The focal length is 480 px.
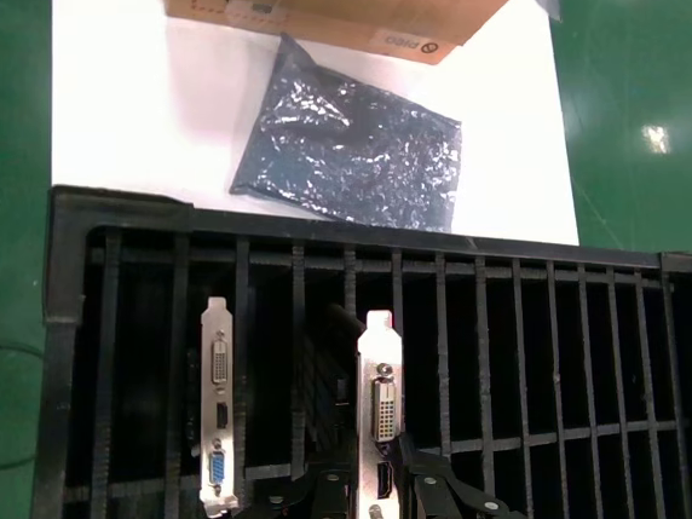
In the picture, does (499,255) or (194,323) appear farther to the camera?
(499,255)

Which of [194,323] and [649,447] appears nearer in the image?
[194,323]

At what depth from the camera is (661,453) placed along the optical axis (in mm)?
451

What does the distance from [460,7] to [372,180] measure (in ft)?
0.604

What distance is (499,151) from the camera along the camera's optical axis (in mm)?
584

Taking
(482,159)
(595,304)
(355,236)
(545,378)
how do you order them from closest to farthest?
1. (355,236)
2. (545,378)
3. (595,304)
4. (482,159)

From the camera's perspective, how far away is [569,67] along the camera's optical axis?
0.667m

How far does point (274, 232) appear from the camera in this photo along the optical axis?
1.009 ft

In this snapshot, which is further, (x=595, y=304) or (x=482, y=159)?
(x=482, y=159)

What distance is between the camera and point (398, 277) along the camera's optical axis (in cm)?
35.7

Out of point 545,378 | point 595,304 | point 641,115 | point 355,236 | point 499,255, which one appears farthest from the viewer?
point 641,115

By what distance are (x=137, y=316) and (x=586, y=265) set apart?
38.1 cm

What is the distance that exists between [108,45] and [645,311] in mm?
572

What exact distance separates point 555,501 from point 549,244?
21.7 cm

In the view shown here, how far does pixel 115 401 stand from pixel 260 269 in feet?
0.403

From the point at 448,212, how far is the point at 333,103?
172mm

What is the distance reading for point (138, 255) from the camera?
295 millimetres

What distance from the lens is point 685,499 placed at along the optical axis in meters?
0.443

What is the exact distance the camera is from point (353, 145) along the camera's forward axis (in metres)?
0.494

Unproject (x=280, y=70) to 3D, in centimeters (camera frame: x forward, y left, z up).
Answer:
(47.5, 6.5, 18.7)

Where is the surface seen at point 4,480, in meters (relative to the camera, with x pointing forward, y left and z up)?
(0.860, 0.629, -0.408)

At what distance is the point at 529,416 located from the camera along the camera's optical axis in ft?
1.359

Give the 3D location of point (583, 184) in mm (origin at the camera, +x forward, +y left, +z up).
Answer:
(647, -326, 103)
